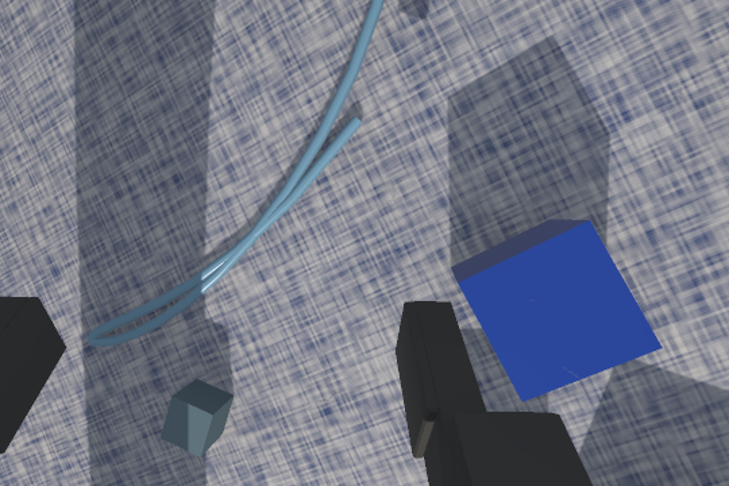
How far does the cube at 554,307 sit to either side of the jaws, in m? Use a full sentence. To line the gripper up with the cube at 554,307, it needs to move 0.095 metres to the right.
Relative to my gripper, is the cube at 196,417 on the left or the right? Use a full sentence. To line up with the cube at 196,417, the gripper must shift left.
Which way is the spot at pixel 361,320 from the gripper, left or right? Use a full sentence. To bring the tool in line with the spot at pixel 361,320, nudge it right.
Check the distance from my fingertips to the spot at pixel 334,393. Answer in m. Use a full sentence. The gap from the gripper tips to the spot at pixel 334,393 is around 0.103 metres.
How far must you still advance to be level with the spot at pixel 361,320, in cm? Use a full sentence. The spot at pixel 361,320 lies ahead of the gripper tips, along the gripper axis, by 5.6 centimetres.
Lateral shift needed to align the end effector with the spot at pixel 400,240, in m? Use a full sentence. Measured left/right from the fingertips, the spot at pixel 400,240 sits 0.057 metres to the right.
